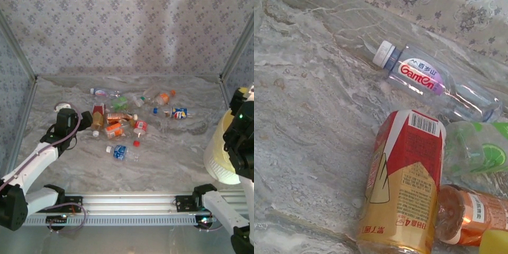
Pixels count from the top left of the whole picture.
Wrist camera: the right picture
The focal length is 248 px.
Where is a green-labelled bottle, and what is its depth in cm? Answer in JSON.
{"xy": [491, 146], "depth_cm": 27.4}
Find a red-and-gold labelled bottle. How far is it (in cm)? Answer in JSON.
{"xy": [403, 189], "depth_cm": 21.1}
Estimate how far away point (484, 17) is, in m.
0.429
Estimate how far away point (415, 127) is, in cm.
24.3
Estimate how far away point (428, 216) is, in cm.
20.8
